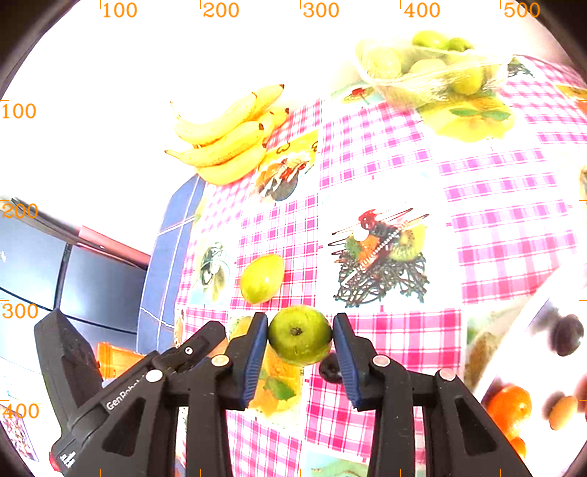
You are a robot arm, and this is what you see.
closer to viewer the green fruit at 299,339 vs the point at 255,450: The green fruit at 299,339
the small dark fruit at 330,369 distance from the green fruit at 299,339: 0.067 m
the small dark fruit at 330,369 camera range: 0.149 m
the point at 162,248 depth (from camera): 0.514 m
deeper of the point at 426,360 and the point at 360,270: The point at 360,270
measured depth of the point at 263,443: 0.177 m
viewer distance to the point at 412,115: 0.188 m
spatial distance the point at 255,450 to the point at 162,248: 0.513 m
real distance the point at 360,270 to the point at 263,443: 0.205 m
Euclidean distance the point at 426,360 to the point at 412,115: 0.240 m
